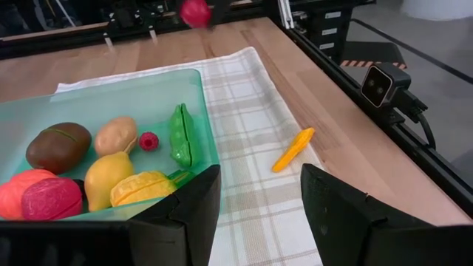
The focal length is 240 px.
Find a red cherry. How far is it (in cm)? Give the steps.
Location: (193, 17)
Opposite edges: (179, 14), (210, 14)
Span in the image = 210 − 179 = 31 px
Physical span ≈ 2.7 cm
Depth = focal length × physical span / span in the image = 240 × 2.7 / 31 = 20.9 cm
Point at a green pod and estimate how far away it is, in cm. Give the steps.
Location: (186, 152)
Opposite edges: (170, 136), (195, 135)
Span in the image = √((195 − 170)² + (136 − 135)²) = 25 px
Physical span ≈ 2.7 cm
Depth = focal length × physical span / span in the image = 240 × 2.7 / 25 = 25.9 cm
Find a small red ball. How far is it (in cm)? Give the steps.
Location: (148, 139)
Opposite edges: (148, 131), (148, 151)
Span in the image = 151 − 131 = 20 px
Physical span ≈ 2.3 cm
Depth = focal length × physical span / span in the image = 240 × 2.3 / 20 = 27.6 cm
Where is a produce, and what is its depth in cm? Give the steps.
Location: (58, 148)
Opposite edges: (41, 131), (77, 164)
Span in the image = √((77 − 41)² + (164 − 131)²) = 49 px
Physical span ≈ 5.2 cm
Depth = focal length × physical span / span in the image = 240 × 5.2 / 49 = 25.5 cm
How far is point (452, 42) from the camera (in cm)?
228.4
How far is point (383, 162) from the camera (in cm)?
25.5
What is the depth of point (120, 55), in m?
0.524
